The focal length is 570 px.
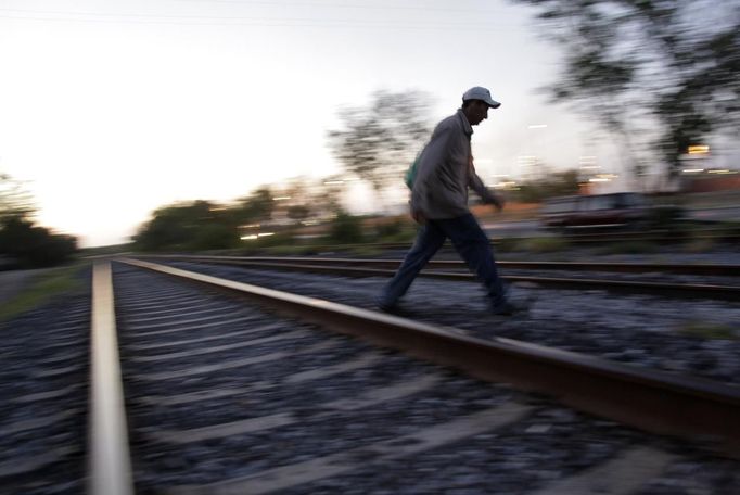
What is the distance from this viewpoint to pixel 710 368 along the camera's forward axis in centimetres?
289

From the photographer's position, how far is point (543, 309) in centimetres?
523

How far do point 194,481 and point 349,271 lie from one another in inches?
355

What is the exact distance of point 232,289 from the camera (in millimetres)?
7949

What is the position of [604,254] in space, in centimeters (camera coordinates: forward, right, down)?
(1193, 494, 15)

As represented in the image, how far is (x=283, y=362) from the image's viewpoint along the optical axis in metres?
3.88

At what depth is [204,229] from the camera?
7281 cm

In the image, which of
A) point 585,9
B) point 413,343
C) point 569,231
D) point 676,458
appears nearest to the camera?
point 676,458

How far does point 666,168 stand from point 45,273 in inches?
1289

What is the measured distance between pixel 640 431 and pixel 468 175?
2.76 meters

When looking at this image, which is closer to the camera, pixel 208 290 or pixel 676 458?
pixel 676 458

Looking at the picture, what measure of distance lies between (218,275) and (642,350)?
12.8 meters

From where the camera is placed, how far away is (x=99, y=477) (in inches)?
73.5

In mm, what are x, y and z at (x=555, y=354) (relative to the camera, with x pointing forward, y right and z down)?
(2648, 864, 499)

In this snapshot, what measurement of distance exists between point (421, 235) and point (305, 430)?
266cm

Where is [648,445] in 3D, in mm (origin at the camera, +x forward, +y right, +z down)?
(2055, 1008, 717)

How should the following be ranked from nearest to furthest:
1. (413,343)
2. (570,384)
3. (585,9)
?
(570,384)
(413,343)
(585,9)

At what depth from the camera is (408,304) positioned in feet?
19.5

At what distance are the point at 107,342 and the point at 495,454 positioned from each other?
3.48 meters

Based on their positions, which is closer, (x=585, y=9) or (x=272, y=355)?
(x=272, y=355)

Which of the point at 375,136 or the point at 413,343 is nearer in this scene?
the point at 413,343

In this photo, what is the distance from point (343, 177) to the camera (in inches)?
1312

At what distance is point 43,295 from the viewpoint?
45.4ft
